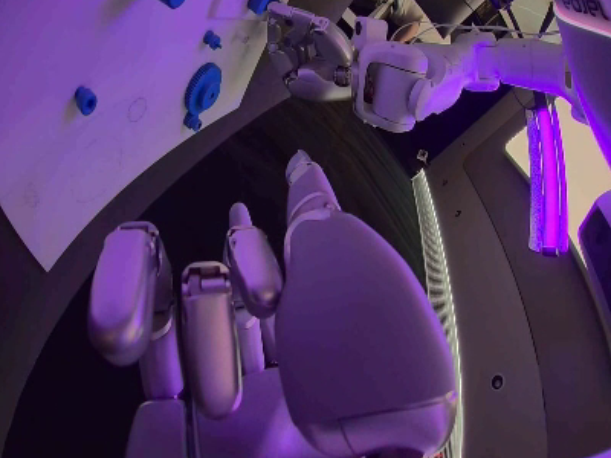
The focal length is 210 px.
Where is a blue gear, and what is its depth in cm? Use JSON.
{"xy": [203, 89], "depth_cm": 21.7}
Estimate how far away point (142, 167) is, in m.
0.22
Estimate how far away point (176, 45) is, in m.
0.14
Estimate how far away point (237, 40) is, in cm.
22.4
